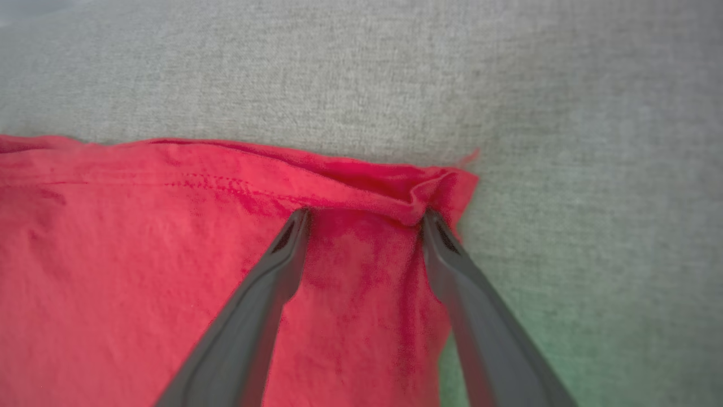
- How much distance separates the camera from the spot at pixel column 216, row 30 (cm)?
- 13.9 cm
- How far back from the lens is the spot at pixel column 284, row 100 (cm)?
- 13.0 cm
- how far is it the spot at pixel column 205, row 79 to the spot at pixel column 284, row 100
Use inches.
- 1.9 in
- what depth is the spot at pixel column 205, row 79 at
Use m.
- 0.141 m
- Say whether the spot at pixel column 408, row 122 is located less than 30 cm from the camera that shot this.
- yes
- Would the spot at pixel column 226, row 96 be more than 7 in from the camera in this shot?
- no
